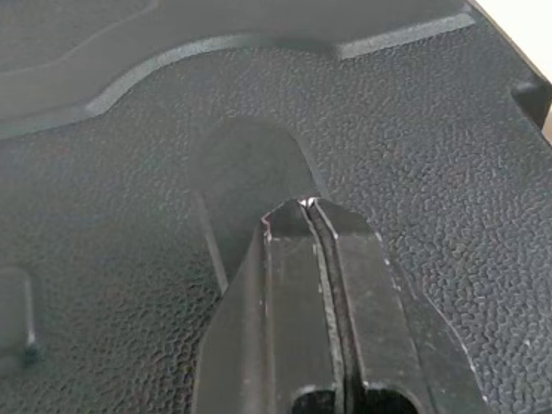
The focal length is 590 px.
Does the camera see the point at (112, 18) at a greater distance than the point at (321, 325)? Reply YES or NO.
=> YES
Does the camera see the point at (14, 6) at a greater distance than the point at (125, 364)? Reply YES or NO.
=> YES
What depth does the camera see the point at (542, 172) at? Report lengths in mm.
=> 112
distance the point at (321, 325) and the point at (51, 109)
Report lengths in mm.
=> 81
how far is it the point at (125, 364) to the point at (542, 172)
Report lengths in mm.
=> 83
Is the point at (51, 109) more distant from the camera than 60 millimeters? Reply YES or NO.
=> YES
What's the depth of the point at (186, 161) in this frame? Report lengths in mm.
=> 112
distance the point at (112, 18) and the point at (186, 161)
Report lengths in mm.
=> 50
